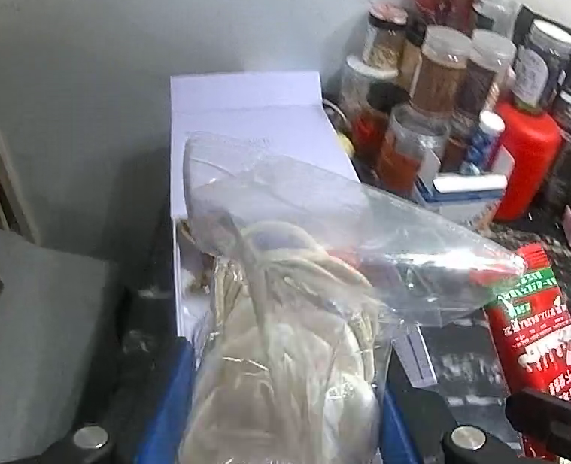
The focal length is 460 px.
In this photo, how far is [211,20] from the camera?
25.85 inches

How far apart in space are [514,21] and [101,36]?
65.1 cm

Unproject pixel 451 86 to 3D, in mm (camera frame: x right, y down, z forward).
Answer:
(203, -177, 520)

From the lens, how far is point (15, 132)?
81.2cm

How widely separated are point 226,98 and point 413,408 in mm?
609

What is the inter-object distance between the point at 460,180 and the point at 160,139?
546 mm

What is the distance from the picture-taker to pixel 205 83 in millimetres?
634

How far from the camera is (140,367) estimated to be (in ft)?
1.390

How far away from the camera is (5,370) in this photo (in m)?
0.666

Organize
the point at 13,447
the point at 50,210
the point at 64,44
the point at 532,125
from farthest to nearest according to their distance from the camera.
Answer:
1. the point at 50,210
2. the point at 64,44
3. the point at 13,447
4. the point at 532,125

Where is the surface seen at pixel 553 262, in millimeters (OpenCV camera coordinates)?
(379, 43, 576)

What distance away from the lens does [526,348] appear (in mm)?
153

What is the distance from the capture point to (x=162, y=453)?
0.258ft

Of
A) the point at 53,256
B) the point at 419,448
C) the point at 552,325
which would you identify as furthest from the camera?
the point at 53,256

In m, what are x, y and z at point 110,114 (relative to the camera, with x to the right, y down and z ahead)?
(-0.321, -0.215, 0.786)

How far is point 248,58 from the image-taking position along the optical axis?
0.705 m

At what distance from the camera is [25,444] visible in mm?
591

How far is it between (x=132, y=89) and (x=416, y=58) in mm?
473

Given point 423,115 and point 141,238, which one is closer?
point 423,115

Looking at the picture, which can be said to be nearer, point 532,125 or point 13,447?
point 532,125

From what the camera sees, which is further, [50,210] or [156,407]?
[50,210]

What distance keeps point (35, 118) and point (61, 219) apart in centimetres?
28.7

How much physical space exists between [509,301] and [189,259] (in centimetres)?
37.1
